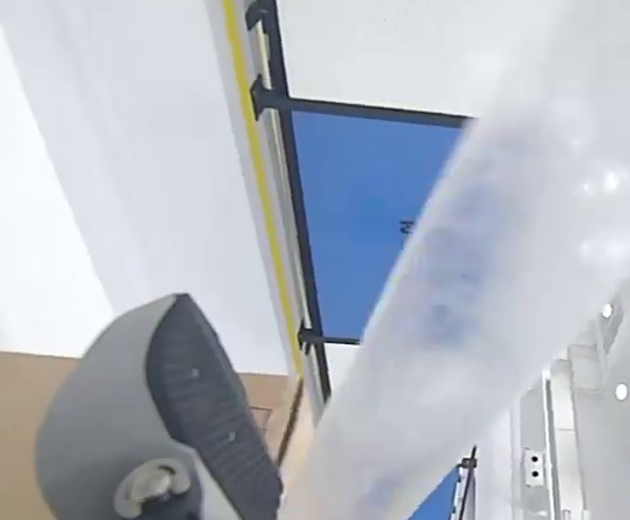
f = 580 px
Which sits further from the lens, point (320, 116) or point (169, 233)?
point (320, 116)

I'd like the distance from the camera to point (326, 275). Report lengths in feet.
10.2

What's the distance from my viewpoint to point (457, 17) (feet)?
6.8

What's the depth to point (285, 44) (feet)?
7.7

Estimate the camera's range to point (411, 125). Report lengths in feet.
7.9

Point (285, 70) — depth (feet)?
7.9

